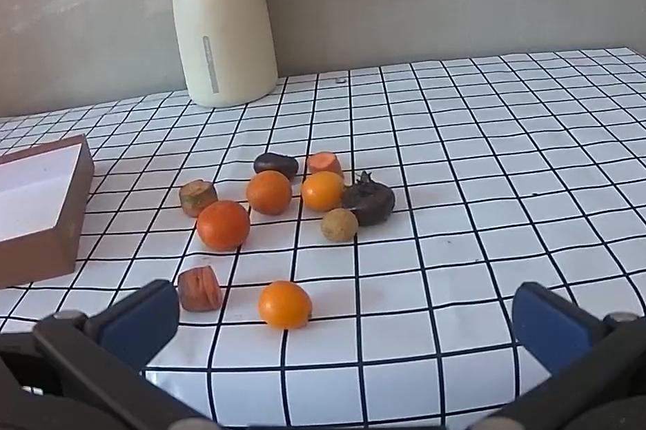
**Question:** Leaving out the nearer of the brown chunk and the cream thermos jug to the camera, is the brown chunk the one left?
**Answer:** no

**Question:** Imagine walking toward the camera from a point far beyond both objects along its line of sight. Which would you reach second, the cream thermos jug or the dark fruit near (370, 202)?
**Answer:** the dark fruit

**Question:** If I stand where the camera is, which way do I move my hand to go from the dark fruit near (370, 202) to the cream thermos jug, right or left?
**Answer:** left

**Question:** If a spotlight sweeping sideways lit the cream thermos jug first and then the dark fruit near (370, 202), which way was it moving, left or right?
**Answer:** right

